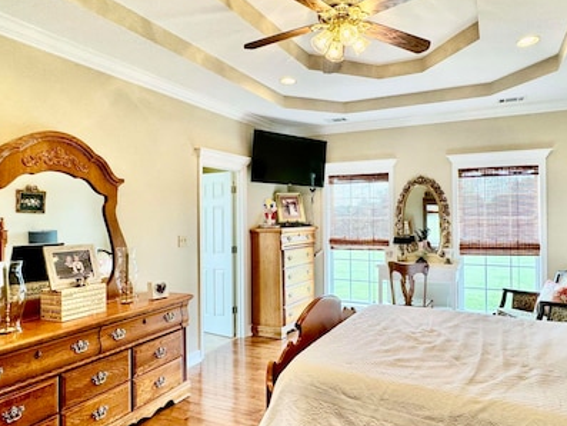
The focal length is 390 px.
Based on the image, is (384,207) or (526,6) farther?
(384,207)

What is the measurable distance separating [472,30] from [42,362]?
3.60 meters

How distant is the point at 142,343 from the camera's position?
2954 millimetres

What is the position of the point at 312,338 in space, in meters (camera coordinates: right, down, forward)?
(0.19, 0.78, 2.43)

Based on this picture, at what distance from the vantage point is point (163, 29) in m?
2.91

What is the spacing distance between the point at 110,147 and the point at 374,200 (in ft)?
10.7

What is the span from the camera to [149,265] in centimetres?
363

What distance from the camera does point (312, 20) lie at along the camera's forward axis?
9.46 ft

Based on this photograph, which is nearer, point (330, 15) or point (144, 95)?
point (330, 15)

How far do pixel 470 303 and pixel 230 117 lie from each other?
3647 mm

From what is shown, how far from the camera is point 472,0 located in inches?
98.6

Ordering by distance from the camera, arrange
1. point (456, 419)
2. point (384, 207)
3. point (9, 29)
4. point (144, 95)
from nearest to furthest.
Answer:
1. point (456, 419)
2. point (9, 29)
3. point (144, 95)
4. point (384, 207)

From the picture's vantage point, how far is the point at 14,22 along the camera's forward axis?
8.54ft

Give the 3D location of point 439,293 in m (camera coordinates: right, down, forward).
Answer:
(1.99, 1.02, 4.79)

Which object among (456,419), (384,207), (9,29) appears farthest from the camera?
(384,207)

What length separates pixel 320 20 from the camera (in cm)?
222

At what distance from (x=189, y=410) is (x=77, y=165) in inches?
79.7

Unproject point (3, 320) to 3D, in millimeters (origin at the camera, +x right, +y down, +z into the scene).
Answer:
(-1599, 624, 2433)

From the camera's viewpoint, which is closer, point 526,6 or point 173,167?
point 526,6

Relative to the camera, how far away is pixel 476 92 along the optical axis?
394cm

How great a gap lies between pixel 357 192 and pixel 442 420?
13.0 ft

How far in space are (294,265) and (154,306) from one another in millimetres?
2318

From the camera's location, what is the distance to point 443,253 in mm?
4675
